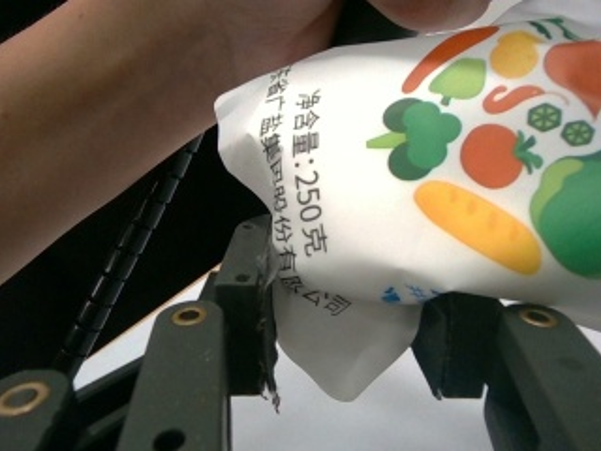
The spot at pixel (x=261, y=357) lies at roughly 80 mm from the camera.
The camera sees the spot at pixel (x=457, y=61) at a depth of 71 mm.
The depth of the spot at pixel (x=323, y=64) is 79 mm.
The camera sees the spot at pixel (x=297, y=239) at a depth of 78 mm.
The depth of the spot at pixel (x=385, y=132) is 73 mm.
